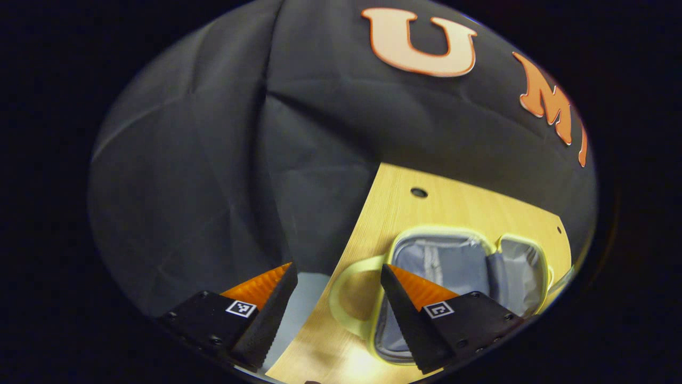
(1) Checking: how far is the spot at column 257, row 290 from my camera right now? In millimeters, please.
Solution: 89
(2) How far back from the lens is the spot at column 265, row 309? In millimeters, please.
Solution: 70
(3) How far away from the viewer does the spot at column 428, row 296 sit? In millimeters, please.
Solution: 82
